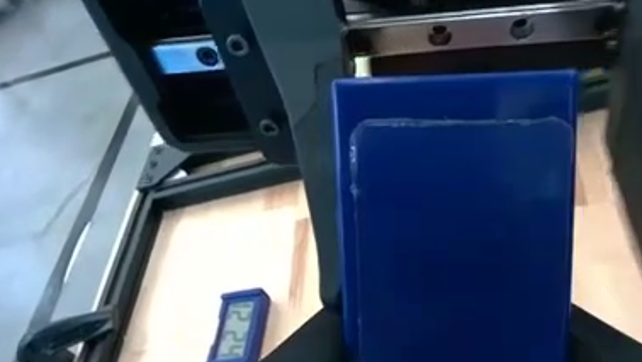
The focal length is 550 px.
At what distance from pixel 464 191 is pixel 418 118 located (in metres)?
0.012

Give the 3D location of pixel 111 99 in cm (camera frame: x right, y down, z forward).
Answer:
(-91.3, -35.4, 261.2)

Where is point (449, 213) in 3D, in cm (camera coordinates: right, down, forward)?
(1.9, 0.5, 7.8)

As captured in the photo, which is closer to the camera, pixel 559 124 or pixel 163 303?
pixel 559 124

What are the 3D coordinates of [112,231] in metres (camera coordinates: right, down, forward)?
(-0.692, 0.176, 1.960)

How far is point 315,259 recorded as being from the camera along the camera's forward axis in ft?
1.403

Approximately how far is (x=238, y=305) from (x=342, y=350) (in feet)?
1.115

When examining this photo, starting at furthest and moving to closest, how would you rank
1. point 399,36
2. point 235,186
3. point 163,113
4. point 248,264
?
point 235,186 > point 248,264 > point 163,113 > point 399,36

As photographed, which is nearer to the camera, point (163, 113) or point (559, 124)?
point (559, 124)

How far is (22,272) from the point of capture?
198.1cm

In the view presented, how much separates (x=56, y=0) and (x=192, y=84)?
13.187 ft

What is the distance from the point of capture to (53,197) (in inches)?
87.94

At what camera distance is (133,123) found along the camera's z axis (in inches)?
94.84

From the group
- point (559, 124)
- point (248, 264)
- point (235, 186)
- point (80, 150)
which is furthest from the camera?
point (80, 150)

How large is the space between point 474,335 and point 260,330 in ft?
1.076

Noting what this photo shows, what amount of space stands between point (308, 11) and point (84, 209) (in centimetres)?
217.4

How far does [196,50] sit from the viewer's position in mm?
142

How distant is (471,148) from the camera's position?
0.076m

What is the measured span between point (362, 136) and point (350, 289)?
2.3 cm

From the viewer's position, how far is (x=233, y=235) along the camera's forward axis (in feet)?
1.570

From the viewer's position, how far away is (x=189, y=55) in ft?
0.470

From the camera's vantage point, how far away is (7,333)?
1.795 meters

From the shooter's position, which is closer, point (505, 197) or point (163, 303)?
point (505, 197)
